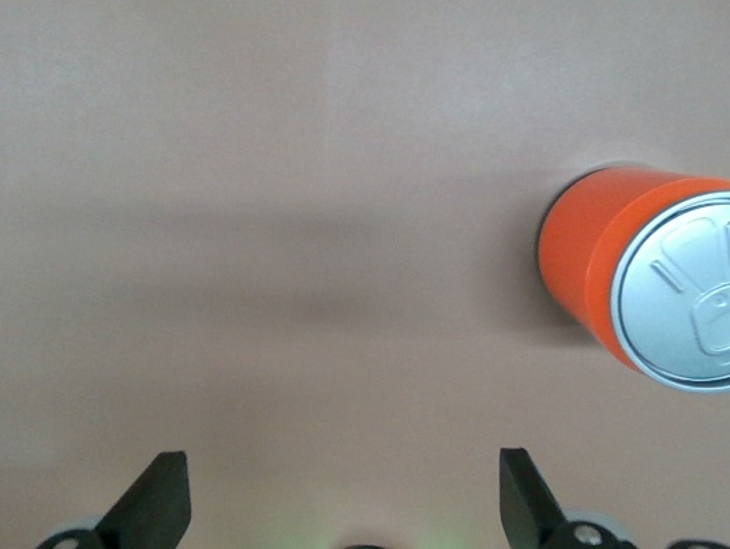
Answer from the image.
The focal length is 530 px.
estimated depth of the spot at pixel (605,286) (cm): 42.4
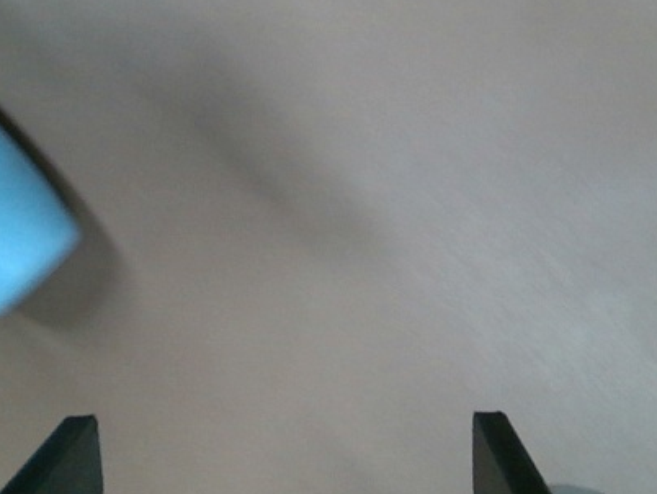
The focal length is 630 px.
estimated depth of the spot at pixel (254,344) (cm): 31.6
